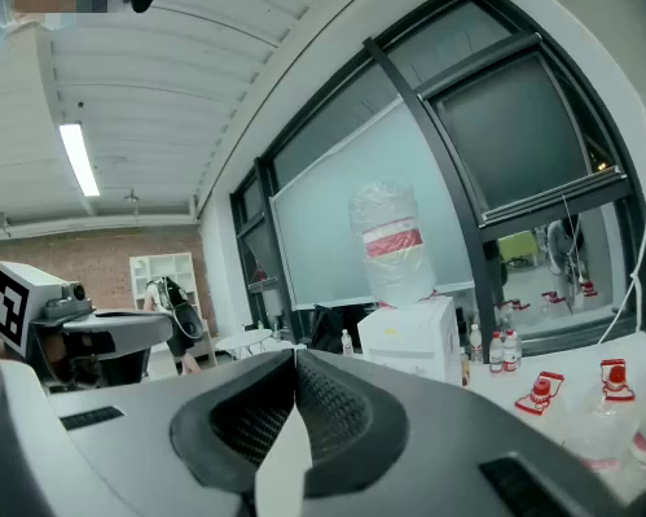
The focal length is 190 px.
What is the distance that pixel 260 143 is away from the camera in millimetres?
2195

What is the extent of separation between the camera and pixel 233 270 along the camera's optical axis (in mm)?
2941

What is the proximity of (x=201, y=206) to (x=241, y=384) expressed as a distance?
14.143 feet

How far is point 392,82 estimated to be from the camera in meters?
1.079

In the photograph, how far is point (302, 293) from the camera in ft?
7.063

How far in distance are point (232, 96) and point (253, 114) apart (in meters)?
0.403

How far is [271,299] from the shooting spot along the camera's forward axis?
2.761 metres

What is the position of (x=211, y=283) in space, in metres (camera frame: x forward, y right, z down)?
(3.499, -2.222, 0.516)

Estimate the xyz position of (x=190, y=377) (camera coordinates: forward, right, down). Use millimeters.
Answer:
(61, -51, 49)

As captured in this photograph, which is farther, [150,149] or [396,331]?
[150,149]

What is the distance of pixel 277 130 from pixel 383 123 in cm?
137.3

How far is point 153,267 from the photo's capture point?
2.798m

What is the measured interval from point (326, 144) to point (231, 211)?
2205 millimetres

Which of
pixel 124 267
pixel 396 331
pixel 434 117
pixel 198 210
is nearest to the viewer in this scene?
pixel 396 331

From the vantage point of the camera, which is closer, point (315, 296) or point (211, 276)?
point (315, 296)

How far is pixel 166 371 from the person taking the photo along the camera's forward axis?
2098mm

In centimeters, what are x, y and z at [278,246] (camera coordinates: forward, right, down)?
(229.2, -52.8, -14.0)

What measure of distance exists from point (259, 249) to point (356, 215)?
7.237ft

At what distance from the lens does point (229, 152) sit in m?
2.220

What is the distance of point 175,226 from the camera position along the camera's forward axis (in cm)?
342.3

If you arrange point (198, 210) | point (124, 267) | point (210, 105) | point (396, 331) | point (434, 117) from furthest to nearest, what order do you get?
1. point (198, 210)
2. point (124, 267)
3. point (210, 105)
4. point (434, 117)
5. point (396, 331)

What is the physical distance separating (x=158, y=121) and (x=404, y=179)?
2.757 metres
